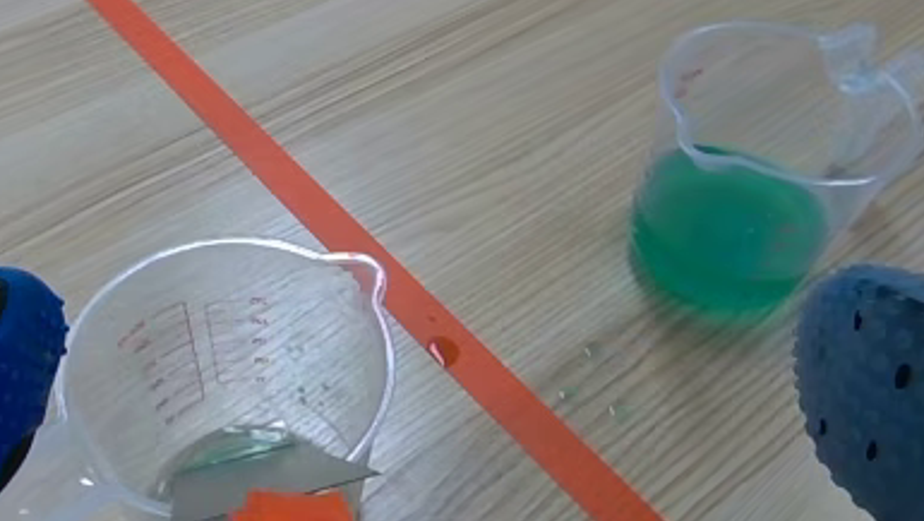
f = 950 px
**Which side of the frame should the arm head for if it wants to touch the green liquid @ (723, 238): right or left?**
right

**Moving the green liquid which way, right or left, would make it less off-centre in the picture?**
left

